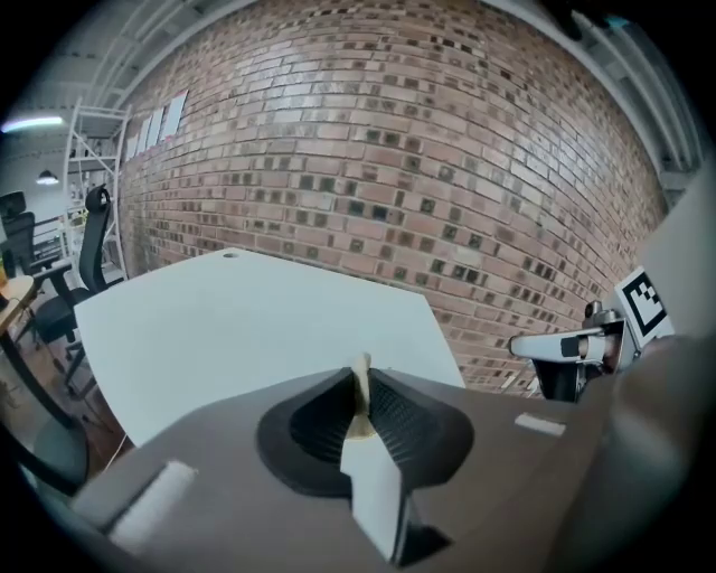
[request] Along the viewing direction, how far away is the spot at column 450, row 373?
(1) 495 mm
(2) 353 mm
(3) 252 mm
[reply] (3) 252 mm
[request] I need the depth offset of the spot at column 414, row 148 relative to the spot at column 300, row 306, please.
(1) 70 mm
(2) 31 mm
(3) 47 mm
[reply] (1) 70 mm
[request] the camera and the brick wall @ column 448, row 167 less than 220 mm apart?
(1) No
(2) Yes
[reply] (1) No
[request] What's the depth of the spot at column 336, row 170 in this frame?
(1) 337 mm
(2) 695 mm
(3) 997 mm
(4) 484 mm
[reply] (4) 484 mm
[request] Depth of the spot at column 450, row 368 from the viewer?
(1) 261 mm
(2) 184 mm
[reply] (1) 261 mm
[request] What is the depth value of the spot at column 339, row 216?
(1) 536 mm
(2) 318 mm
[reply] (1) 536 mm
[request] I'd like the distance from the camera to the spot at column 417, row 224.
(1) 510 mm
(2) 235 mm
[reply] (1) 510 mm
